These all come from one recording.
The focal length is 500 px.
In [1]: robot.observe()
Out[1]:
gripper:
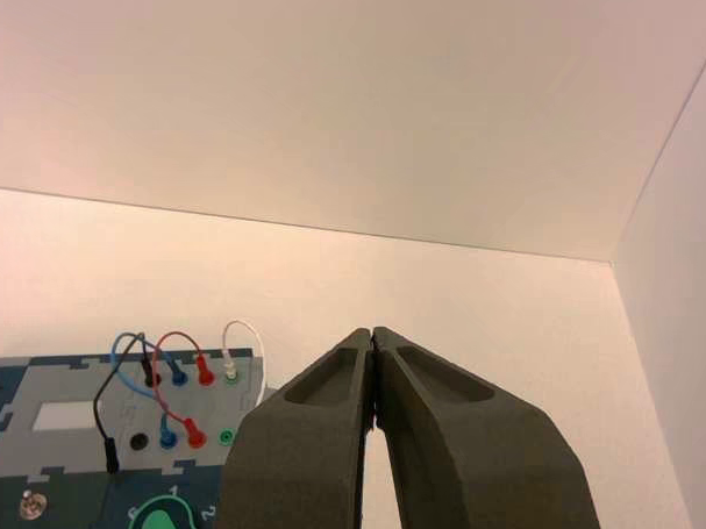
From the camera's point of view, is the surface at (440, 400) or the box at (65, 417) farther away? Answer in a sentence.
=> Ranking the box at (65, 417) and the surface at (440, 400) by depth, the farther comes out as the box at (65, 417).
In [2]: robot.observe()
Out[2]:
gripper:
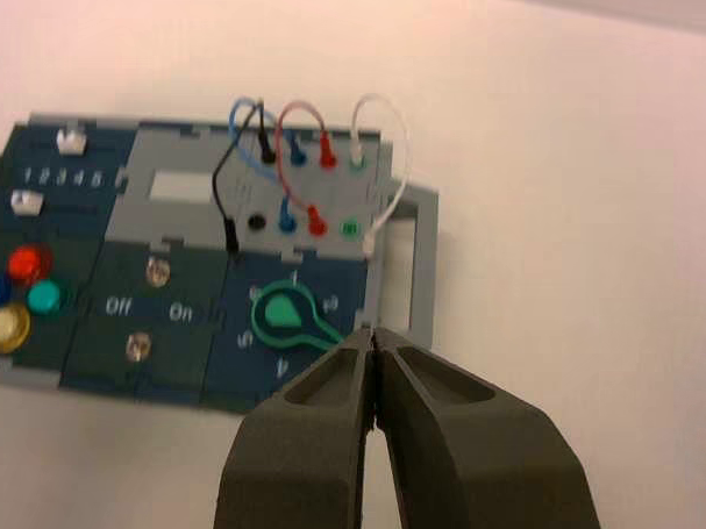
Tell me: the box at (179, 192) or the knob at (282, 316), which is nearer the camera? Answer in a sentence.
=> Between the box at (179, 192) and the knob at (282, 316), the one closer to the camera is the knob.
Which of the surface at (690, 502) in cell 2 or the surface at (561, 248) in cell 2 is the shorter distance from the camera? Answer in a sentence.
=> Between the surface at (690, 502) in cell 2 and the surface at (561, 248) in cell 2, the one closer to the camera is the surface at (690, 502) in cell 2.
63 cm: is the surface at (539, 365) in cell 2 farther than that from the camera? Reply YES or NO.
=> NO
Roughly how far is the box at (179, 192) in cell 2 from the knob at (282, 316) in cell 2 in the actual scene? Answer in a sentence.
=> The distance of the box at (179, 192) in cell 2 from the knob at (282, 316) in cell 2 is about 13.8 cm.
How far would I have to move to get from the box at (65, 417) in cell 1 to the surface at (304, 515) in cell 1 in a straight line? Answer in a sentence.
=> The Euclidean distance from the box at (65, 417) in cell 1 to the surface at (304, 515) in cell 1 measures 41.2 cm.
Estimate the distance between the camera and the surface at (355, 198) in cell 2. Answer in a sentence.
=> The surface at (355, 198) in cell 2 appears at a camera distance of 36.6 cm.
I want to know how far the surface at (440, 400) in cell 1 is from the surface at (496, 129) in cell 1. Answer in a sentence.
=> distance from the surface at (440, 400) in cell 1 to the surface at (496, 129) in cell 1 is roughly 54.0 cm
